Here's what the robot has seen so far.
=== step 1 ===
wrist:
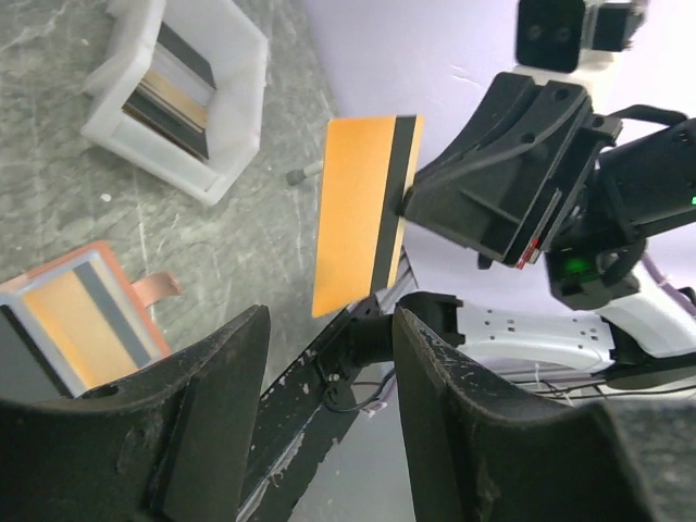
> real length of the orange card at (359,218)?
About 8.4 centimetres.
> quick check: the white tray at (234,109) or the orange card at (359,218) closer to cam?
The orange card.
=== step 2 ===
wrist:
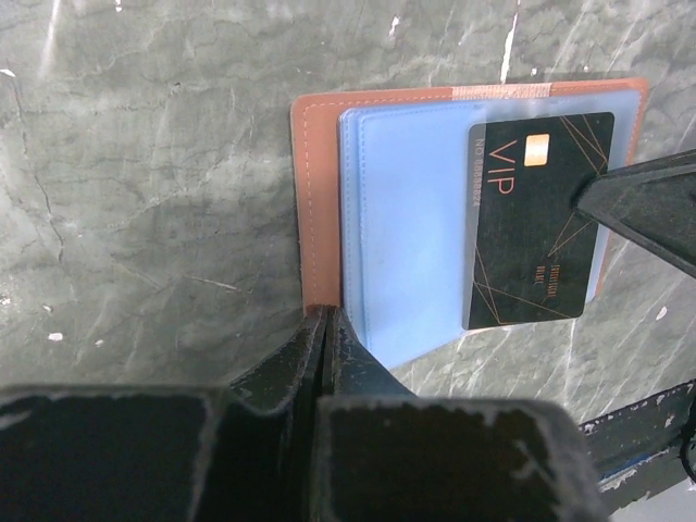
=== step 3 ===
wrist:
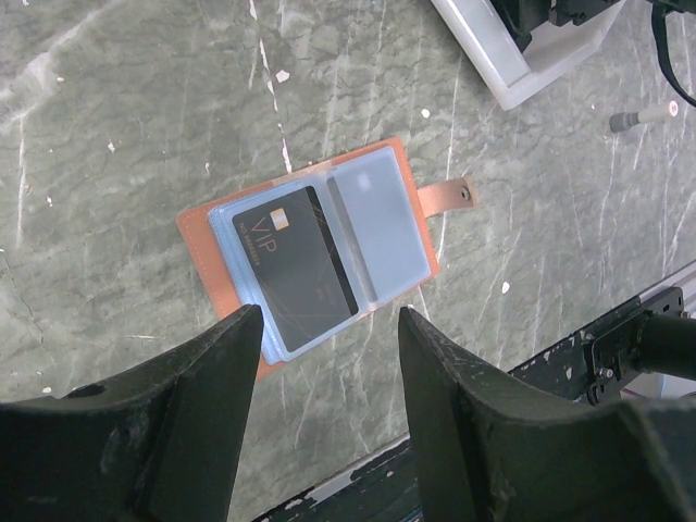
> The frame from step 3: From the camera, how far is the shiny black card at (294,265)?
About 24.8 centimetres.
